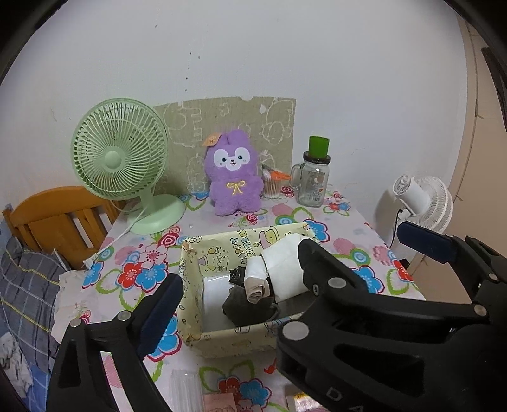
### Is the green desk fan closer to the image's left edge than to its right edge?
yes

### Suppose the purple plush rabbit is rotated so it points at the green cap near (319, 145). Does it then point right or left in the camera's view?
right

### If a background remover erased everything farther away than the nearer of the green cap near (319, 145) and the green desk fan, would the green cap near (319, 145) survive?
no

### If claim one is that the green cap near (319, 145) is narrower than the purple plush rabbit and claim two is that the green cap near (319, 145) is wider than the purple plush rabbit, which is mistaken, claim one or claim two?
claim two

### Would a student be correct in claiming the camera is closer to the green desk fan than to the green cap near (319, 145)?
yes

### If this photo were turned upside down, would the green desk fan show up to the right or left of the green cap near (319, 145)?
right

